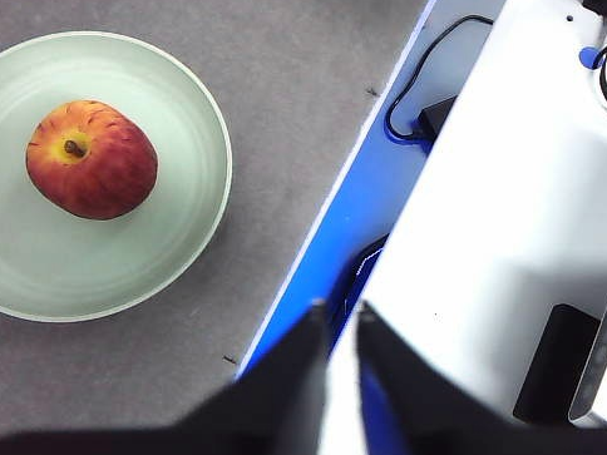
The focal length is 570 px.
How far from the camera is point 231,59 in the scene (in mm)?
430

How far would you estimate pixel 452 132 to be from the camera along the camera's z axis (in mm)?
431

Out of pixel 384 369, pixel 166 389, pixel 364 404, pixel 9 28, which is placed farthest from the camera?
pixel 9 28

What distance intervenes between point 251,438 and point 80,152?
0.300m

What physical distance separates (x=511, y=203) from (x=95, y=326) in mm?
304

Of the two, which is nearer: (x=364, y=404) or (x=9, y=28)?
(x=364, y=404)

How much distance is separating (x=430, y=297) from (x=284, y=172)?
0.455ft

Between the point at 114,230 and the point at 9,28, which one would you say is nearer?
the point at 114,230

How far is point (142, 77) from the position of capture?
0.413m

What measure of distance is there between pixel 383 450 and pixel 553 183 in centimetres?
37.8

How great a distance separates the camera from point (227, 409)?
8.5 centimetres

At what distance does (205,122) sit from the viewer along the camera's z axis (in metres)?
0.405

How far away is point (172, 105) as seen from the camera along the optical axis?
41.1 centimetres

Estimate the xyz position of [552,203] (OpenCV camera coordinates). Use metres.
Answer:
(0.189, -0.018, 0.422)

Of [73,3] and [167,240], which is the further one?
[73,3]

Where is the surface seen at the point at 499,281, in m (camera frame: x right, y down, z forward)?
(0.142, 0.039, 0.407)

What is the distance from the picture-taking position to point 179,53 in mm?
430

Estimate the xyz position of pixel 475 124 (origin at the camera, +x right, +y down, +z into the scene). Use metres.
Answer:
(0.134, -0.080, 0.433)

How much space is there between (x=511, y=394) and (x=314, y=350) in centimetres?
33.2

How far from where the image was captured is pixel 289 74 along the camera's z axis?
1.406ft

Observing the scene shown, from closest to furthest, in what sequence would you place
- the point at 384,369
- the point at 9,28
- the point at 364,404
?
the point at 384,369, the point at 364,404, the point at 9,28

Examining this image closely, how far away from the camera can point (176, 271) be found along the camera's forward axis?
0.371 metres
